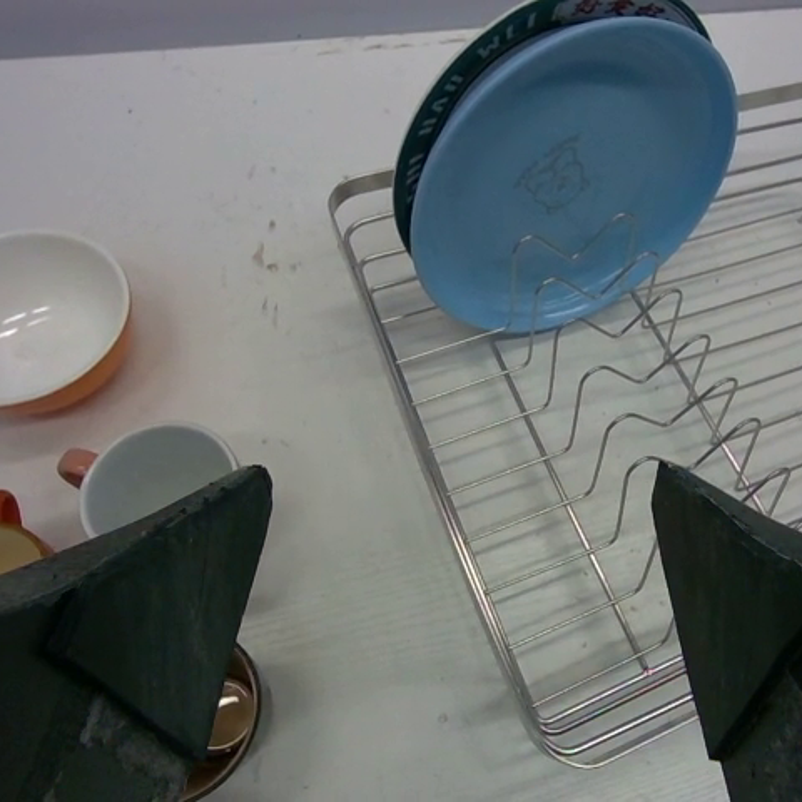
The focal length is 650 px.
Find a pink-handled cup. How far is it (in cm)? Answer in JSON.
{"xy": [156, 477], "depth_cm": 31.3}
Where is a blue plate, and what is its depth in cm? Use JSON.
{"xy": [583, 167], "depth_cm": 36.9}
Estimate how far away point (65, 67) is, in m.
0.52
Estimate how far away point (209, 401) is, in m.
0.41
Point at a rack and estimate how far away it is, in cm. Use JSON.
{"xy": [448, 502], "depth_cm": 36.2}
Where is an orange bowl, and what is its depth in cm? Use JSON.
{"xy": [34, 318], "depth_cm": 39.7}
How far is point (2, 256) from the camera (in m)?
0.38
